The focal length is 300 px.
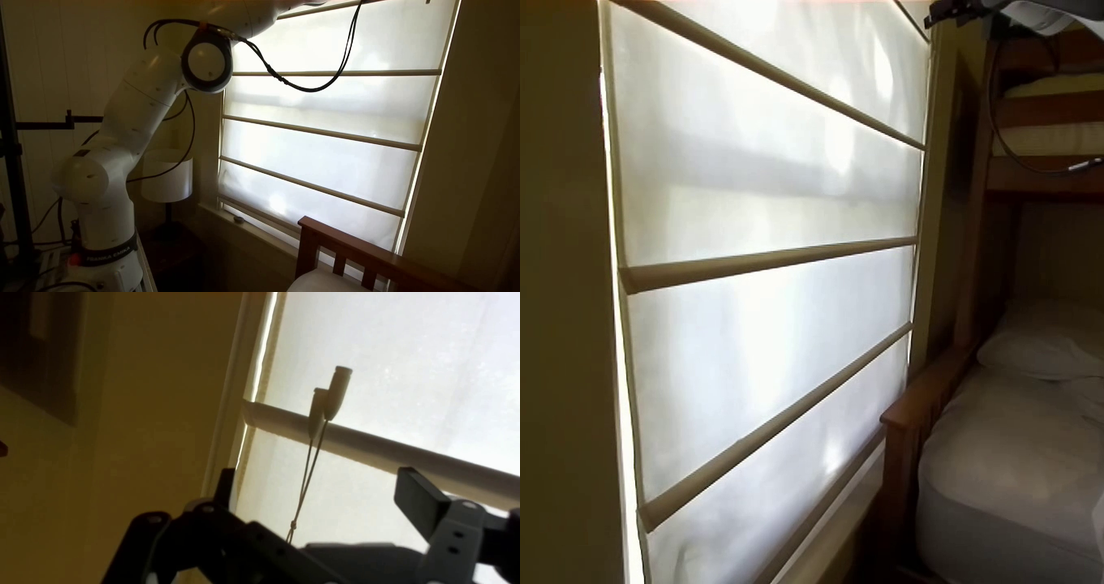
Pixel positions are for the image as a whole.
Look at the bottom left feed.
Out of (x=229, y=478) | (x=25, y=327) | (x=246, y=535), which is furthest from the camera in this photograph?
(x=25, y=327)

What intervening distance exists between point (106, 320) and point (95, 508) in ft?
0.669

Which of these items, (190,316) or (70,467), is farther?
(70,467)

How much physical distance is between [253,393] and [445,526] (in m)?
0.152

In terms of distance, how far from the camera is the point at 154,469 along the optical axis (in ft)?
0.900

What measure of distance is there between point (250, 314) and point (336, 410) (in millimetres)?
91

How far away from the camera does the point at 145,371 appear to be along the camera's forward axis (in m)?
0.271

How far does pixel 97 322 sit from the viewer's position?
0.311 meters

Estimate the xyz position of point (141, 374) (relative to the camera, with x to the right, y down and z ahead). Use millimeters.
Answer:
(-111, -60, 275)

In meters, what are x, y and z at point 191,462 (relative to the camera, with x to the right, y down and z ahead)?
(-0.058, 0.019, 0.247)

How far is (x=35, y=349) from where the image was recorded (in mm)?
390

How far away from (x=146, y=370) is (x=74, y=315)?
145 mm

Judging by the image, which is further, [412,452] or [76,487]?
[76,487]

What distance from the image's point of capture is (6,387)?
0.446 metres

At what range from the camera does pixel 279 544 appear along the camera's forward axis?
0.088 metres

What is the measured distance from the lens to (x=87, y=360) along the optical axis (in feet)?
1.070

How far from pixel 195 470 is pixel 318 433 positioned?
110 mm

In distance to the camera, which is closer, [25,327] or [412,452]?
[412,452]

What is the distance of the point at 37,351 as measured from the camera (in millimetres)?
387

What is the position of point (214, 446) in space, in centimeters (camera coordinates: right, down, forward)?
(-3.6, 0.6, 23.3)

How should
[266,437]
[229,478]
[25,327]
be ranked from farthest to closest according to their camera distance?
[25,327], [266,437], [229,478]

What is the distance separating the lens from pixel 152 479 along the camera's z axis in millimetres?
276

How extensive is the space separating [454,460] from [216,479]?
15.9 cm
